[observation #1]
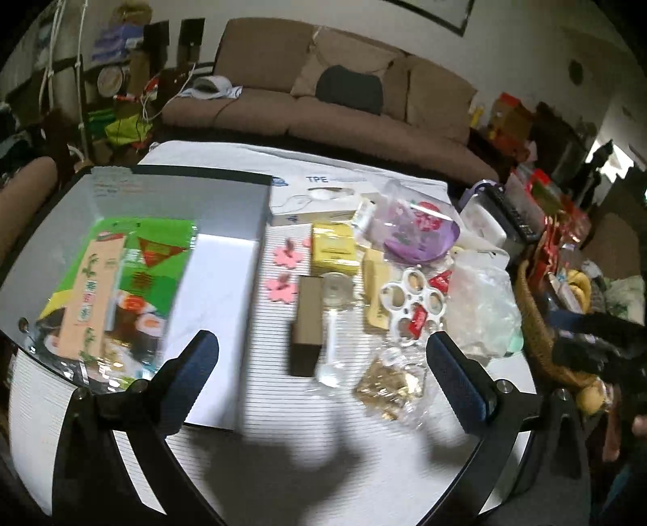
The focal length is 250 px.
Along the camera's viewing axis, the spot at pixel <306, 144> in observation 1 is 99.3 centimetres out.
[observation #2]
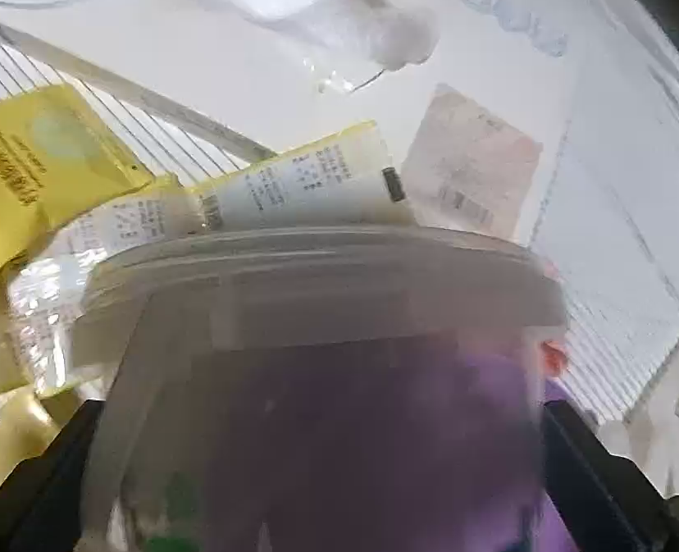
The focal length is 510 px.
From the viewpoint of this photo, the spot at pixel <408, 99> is 17.1 centimetres away.
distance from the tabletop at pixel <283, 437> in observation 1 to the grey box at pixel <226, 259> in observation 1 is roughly 24.3 centimetres
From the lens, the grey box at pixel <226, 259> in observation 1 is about 33.6 centimetres away.
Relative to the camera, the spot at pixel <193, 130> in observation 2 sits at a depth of 15.9 centimetres.
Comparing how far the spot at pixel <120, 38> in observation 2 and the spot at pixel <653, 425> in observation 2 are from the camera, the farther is the spot at pixel <653, 425> in observation 2.
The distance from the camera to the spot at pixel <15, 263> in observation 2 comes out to 12.3 centimetres.
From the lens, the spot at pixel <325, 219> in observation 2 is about 15.6 centimetres away.
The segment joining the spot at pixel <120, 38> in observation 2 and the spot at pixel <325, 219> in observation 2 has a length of 9.4 centimetres.
